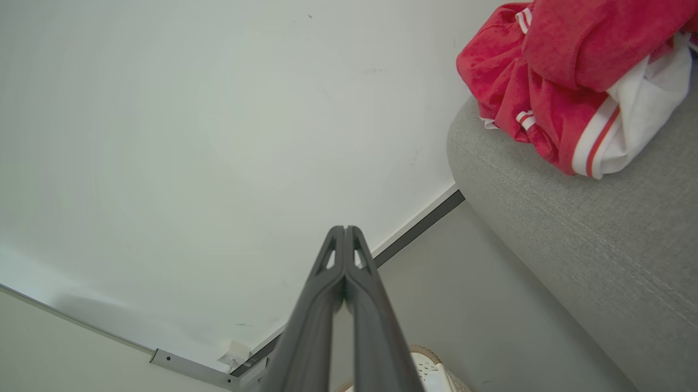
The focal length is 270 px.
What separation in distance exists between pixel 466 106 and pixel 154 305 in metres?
1.078

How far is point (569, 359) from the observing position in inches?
15.43

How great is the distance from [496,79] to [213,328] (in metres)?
1.099

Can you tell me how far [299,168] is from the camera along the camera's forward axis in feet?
2.191

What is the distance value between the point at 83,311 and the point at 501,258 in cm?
131.6

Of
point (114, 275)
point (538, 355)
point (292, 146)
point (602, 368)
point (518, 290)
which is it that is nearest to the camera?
point (602, 368)

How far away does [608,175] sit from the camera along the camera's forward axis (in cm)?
18.1

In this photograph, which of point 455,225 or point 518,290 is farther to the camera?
point 455,225

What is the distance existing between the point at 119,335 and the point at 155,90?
756 millimetres

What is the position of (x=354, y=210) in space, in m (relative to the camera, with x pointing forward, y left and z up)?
(0.744, -0.018, 0.020)

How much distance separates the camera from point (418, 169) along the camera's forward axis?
692mm

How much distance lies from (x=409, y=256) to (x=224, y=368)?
85.4 cm

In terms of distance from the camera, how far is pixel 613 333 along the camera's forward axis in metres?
0.184

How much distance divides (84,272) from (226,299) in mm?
434

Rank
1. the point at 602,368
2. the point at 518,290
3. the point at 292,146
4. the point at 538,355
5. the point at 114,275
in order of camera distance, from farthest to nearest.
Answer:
the point at 114,275
the point at 292,146
the point at 518,290
the point at 538,355
the point at 602,368

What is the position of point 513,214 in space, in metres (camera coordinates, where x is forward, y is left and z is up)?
(0.273, -0.174, 0.004)

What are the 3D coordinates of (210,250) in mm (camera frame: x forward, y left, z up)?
(780, 407, -95)

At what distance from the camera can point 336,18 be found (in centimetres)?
51.0

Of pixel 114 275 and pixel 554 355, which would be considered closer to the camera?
pixel 554 355

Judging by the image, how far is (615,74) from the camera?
5.75 inches

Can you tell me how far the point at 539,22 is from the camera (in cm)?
16.9

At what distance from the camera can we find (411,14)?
514 mm

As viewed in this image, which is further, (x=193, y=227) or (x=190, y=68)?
(x=193, y=227)
